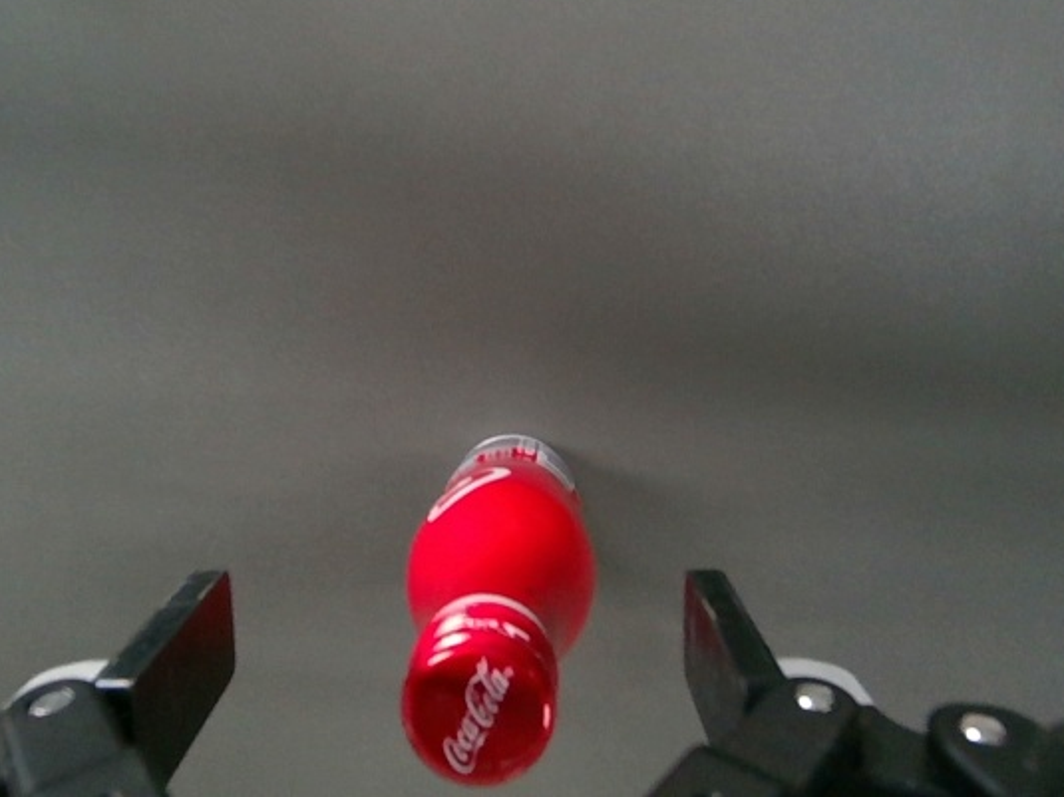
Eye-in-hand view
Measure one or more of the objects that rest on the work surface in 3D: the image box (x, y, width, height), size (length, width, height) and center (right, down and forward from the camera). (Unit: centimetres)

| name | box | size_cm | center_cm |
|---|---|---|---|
| red Coca-Cola bottle | [402, 435, 193, 350] | [4.5, 4.0, 18.6] | [-0.8, 3.9, 23.0] |

